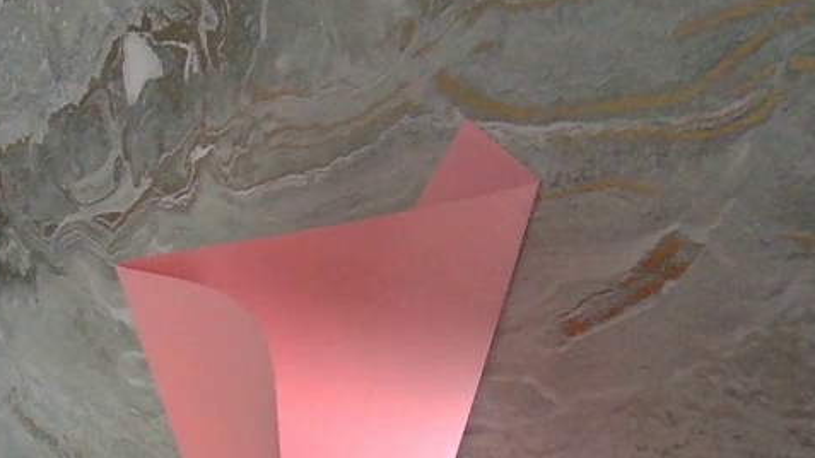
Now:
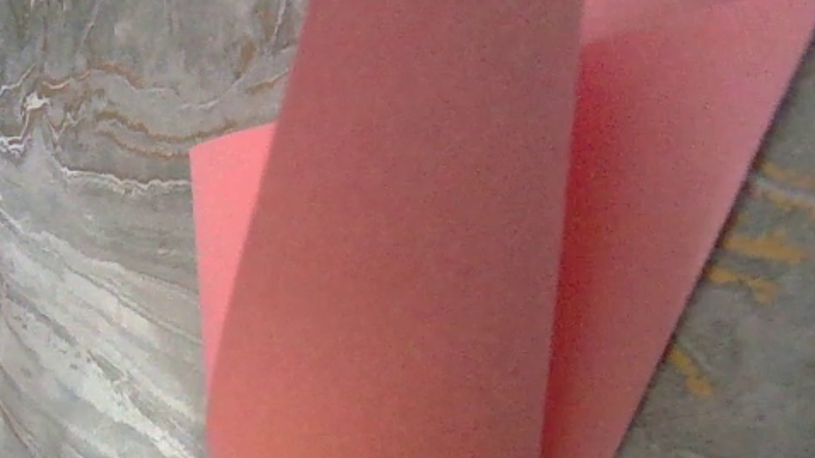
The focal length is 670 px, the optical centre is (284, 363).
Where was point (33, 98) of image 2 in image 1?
[197, 150]
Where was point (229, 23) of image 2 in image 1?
[387, 14]
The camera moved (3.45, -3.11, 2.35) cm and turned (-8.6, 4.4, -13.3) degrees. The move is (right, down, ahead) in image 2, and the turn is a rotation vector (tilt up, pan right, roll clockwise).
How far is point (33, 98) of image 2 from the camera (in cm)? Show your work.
Same point in image 1: (197, 150)
Lens distortion: small
Corrected for the turn = (197, 150) rotated by (8.6, -4.4, 13.3) degrees = (205, 9)
Disparity in x = 205 - 33 = 172 px
Pixels from centre = 205 - 284 = -79 px
Depth = (focal length * move right - pixels from centre * move ahead) / disparity = (670 * 3.45 - (-79) * 2.35) / 172 = (2311.5 - (-185.65)) / 172 = 2497.15 / 172 = 14.5 cm
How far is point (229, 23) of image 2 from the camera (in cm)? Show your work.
Same point in image 1: (387, 14)
Lens distortion: small
Corrected for the turn = (387, 14) rotated by (8.6, -4.4, 13.3) degrees = (438, -87)
Disparity in x = 438 - 229 = 209 px
Pixels from centre = 438 - 284 = 154 px
Depth = (focal length * move right - pixels from centre * move ahead) / disparity = (670 * 3.45 - 154 * 2.35) / 209 = (2311.5 - 361.9) / 209 = 1949.6 / 209 = 9.3 cm
